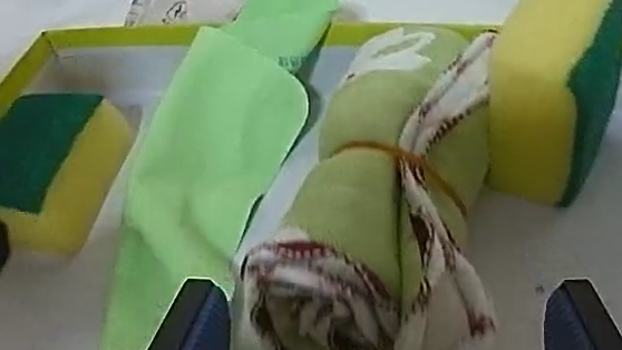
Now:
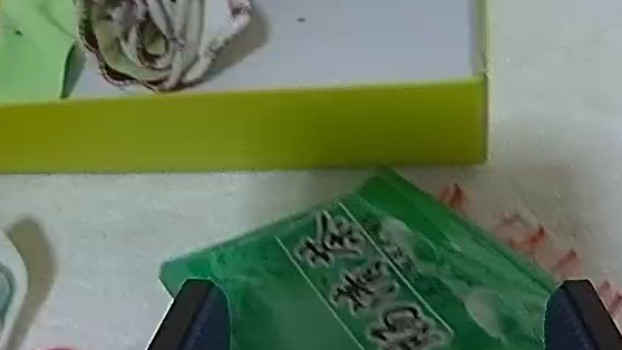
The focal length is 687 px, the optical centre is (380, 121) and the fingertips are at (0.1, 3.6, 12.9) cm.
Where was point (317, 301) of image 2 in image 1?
out of view
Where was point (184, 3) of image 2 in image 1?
[406, 314]
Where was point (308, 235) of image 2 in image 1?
out of view
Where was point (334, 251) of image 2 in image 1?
out of view
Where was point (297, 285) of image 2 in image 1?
out of view
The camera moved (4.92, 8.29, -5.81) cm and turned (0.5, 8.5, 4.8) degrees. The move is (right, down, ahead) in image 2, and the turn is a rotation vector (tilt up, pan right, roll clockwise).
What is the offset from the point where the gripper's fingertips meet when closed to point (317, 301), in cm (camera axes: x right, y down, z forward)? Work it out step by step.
Match in image 1: out of view, so can't triangulate
Estimated depth ≈ 14.9 cm
Right of the camera = (x - centre x) × depth / focal length = (317 - 380) × 14.9 / 687 = -1.4 cm
Down from the camera = (y - centre y) × depth / focal length = (301 - 121) × 14.9 / 687 = 3.9 cm
From the fingertips = (right, down, depth) - fingertips = (-1.4, 3.9, 14.9) - (0.1, 3.6, 12.9) = (-1.5, 0.3, 2.0) cm
Between the fingers? no
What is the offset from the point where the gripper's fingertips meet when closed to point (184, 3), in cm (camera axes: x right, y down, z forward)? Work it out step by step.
Match in image 1: (406, 314)
Lens distortion: small
Corrected for the turn = (406, 314) rotated by (-0.5, -8.5, -4.8) degrees = (320, 323)
Shift in y = 323 - 3 = 320 px
Pixels from centre = 323 - 121 = 202 px
Depth = (focal length × move down - pixels from centre × move ahead) / shift = (687 × 8.29 - 202 × (-5.81)) / 320 = (5695.23 - (-1173.62)) / 320 = 6868.85 / 320 = 21.5 cm
Right of the camera ≈ -6.4 cm
Down from the camera ≈ -3.8 cm
From the fingertips = (right, down, depth) - fingertips = (-6.4, -3.8, 21.5) - (0.1, 3.6, 12.9) = (-6.5, -7.4, 8.6) cm
Between the fingers? no
